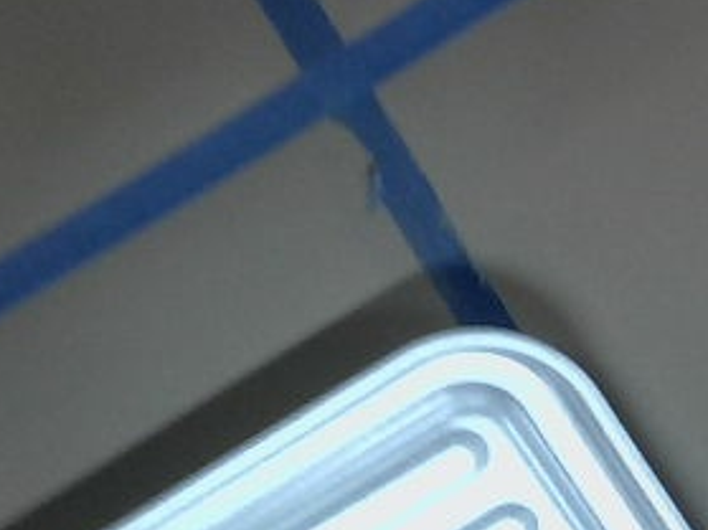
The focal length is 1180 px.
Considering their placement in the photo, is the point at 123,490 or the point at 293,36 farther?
the point at 123,490

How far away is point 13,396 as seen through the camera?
0.25 m

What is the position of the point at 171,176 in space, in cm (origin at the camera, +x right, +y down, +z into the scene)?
(-3.6, -1.8, 23.5)

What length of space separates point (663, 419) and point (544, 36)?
0.274 ft

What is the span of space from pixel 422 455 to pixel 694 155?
0.08m

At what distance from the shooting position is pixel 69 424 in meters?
0.25

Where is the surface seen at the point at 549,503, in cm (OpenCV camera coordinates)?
(4.1, 5.0, 24.7)

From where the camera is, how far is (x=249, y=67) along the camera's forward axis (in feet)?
0.75

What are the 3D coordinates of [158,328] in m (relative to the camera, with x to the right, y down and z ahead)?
(-0.040, 0.013, 0.242)

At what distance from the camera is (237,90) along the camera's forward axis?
23.0cm

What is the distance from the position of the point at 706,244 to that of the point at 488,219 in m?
0.04

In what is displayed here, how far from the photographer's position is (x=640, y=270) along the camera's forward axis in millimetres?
237

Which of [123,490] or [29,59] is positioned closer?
[29,59]

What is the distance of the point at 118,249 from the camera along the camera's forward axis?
0.783 feet

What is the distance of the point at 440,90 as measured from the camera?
9.03 inches

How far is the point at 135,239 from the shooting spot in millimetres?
238

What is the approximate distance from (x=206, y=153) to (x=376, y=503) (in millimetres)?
81

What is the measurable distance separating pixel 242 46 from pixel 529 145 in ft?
0.19

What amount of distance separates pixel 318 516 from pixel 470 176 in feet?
0.26

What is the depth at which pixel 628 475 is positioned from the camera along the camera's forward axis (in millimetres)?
239
